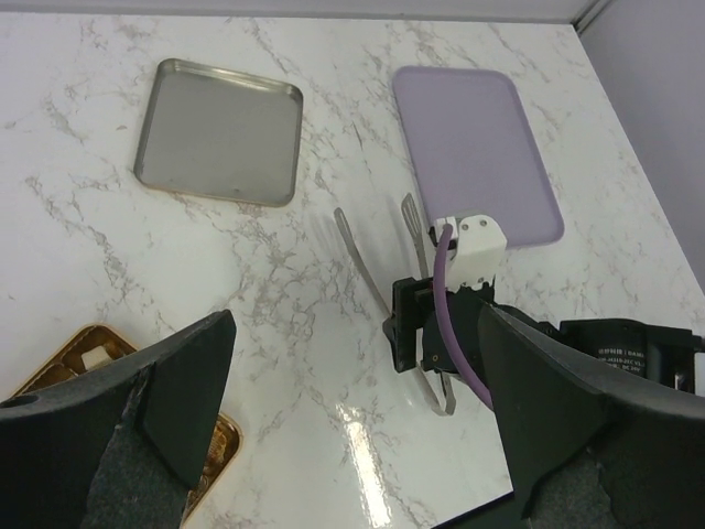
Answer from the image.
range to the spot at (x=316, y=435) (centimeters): 46
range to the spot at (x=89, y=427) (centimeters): 7
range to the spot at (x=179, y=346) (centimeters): 11
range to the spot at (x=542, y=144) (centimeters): 70
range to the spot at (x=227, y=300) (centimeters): 48
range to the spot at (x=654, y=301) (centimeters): 66
